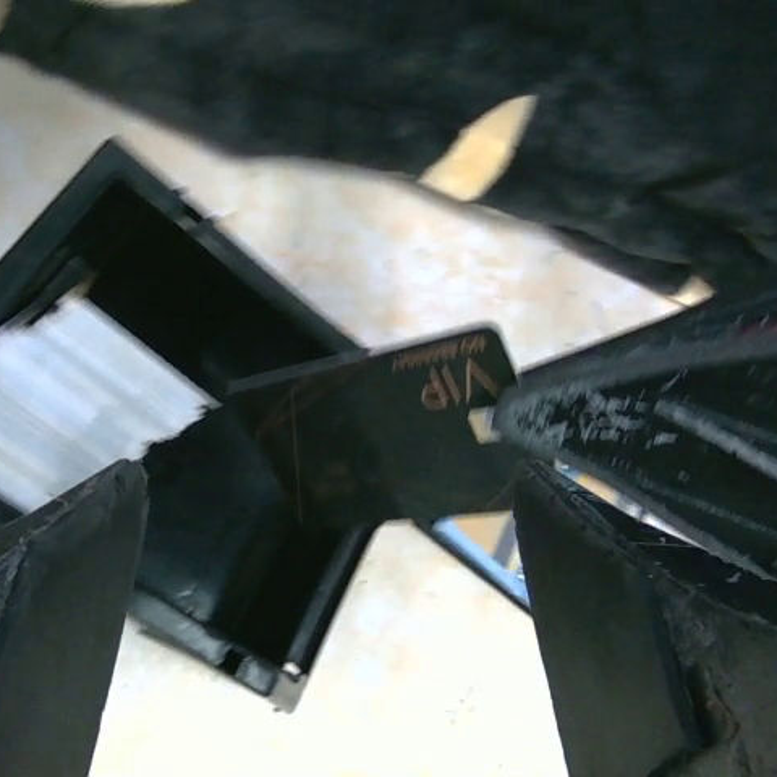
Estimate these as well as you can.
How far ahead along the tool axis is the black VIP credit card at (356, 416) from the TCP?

Still 30 millimetres.

